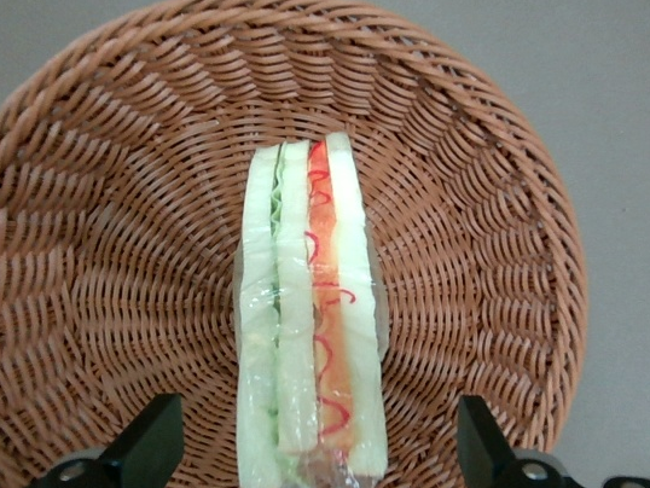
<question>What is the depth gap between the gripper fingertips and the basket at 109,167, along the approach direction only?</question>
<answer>8.8 cm.</answer>
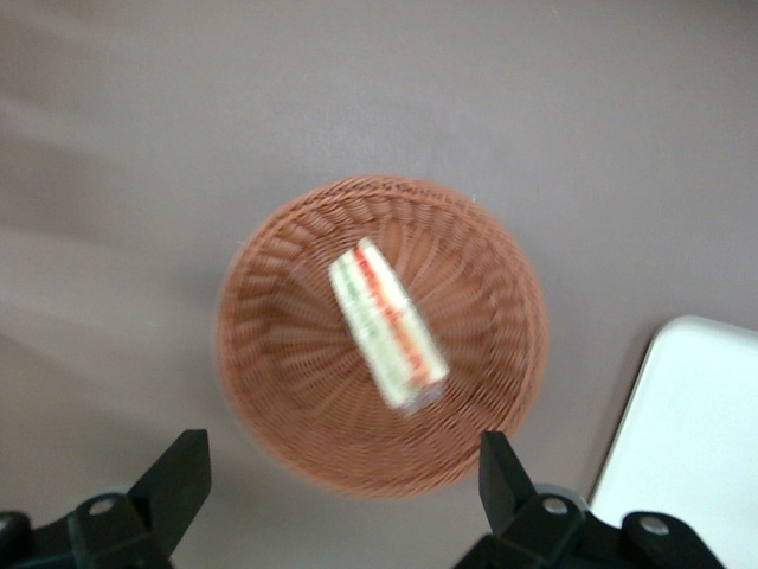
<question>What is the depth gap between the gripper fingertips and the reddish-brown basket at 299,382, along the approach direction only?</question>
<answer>28.2 cm.</answer>
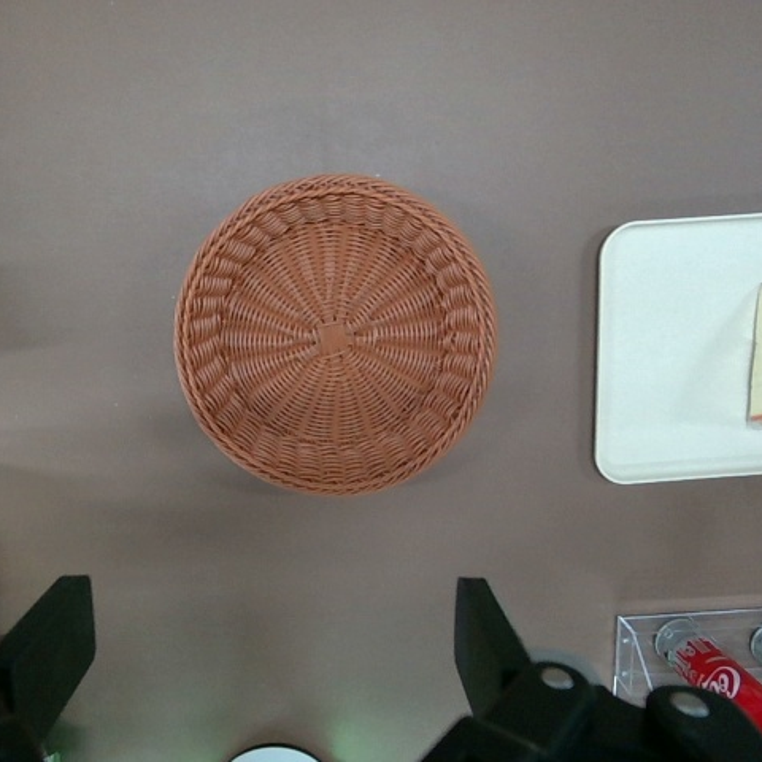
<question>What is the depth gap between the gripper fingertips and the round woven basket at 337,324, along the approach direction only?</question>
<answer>44.6 cm.</answer>
